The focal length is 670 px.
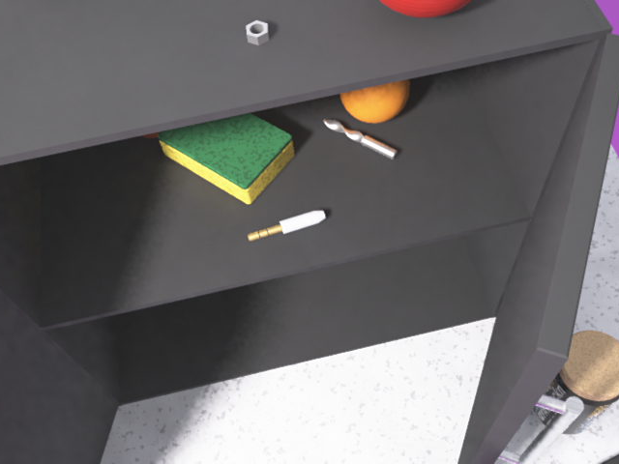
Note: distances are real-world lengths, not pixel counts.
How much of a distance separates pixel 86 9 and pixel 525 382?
35.1cm

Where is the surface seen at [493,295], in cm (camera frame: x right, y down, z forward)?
(20.0, 6.9, 72.7)

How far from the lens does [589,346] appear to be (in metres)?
0.599

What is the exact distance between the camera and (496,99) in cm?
59.0

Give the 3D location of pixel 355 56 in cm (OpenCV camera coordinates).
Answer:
(2.7, -10.4, 40.0)

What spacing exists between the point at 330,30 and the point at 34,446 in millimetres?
417

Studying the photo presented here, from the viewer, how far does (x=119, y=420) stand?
2.370 feet

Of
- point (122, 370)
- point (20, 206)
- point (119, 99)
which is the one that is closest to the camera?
point (119, 99)

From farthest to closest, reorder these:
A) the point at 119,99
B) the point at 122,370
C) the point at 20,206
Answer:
the point at 122,370 > the point at 20,206 > the point at 119,99

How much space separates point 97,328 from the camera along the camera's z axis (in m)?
0.703

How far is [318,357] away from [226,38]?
0.416 m

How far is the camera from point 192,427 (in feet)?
2.337

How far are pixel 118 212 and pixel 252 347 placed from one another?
231 millimetres

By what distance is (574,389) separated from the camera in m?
0.586

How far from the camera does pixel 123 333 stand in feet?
2.522

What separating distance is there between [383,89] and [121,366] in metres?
0.418

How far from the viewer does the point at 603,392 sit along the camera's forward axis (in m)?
0.576

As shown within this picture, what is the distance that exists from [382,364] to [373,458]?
0.100m

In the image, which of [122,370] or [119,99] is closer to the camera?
[119,99]

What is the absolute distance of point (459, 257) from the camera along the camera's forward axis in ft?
2.578

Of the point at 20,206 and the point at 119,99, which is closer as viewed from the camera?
the point at 119,99

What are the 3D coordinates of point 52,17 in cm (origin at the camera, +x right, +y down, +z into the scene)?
(-16.6, -13.9, 43.8)
